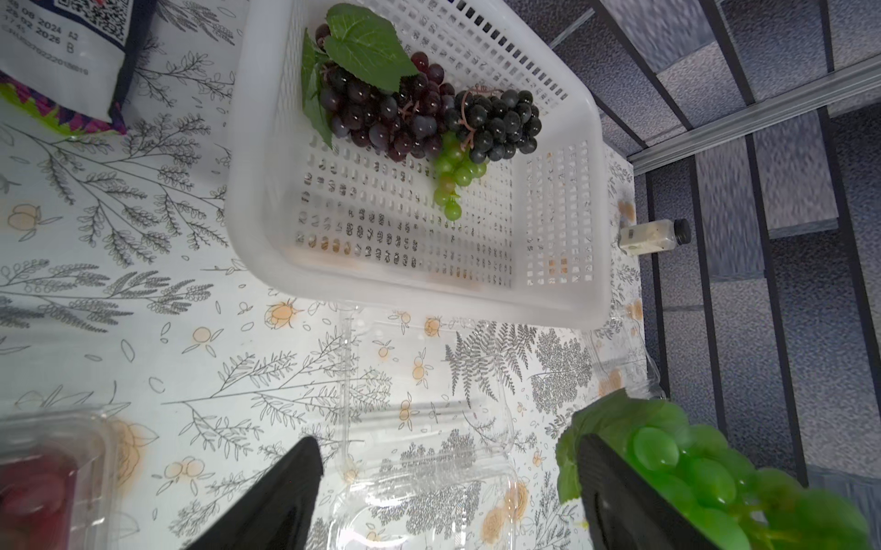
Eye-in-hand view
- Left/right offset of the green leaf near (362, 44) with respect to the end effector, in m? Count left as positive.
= +0.063
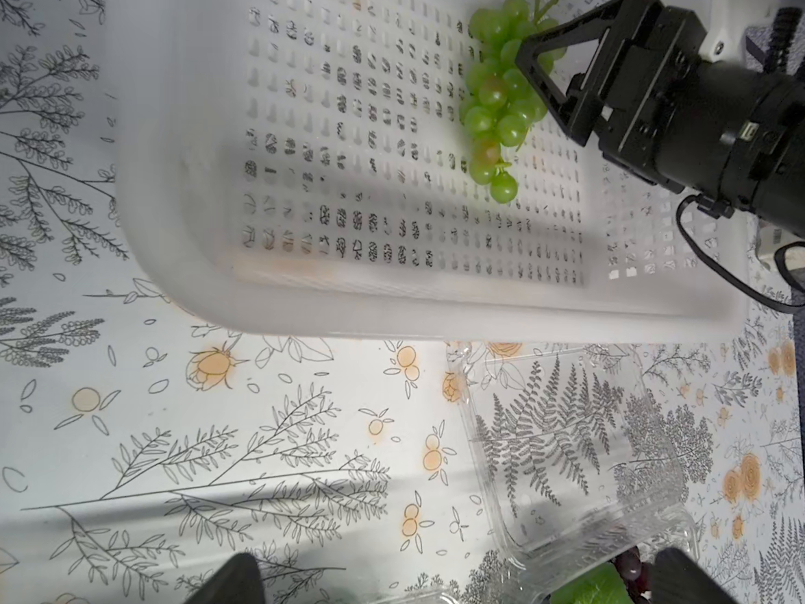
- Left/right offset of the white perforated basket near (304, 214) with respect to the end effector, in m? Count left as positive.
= +0.079
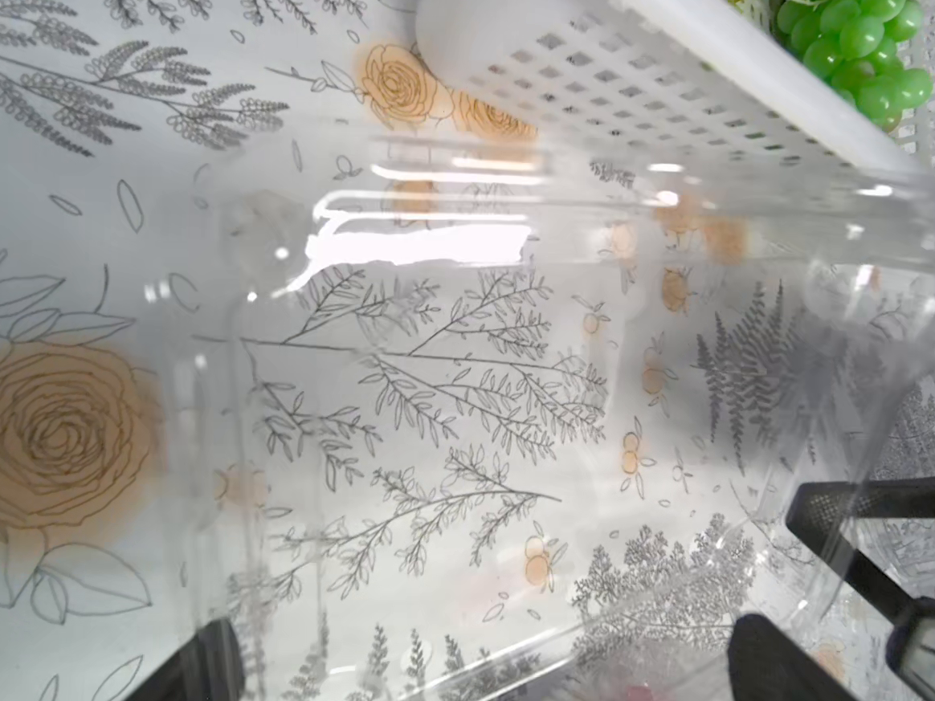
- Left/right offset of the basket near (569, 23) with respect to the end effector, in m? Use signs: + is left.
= -0.023
